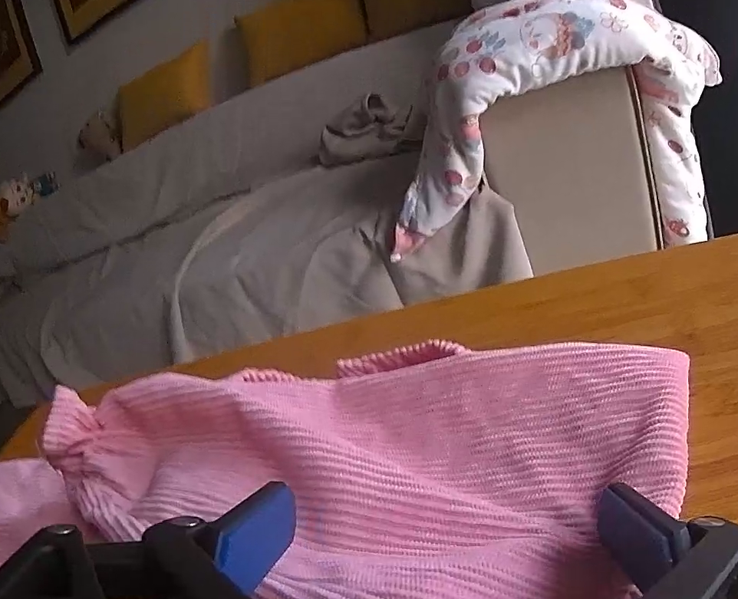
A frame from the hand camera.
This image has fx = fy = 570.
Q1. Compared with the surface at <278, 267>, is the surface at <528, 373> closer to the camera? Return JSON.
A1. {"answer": true}

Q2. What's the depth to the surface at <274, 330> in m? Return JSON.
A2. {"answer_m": 1.009}

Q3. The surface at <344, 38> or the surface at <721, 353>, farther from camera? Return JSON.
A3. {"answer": "surface at <344, 38>"}

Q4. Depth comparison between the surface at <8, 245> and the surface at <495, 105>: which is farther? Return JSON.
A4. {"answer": "surface at <8, 245>"}

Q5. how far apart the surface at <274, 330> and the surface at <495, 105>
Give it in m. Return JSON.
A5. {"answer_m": 0.542}

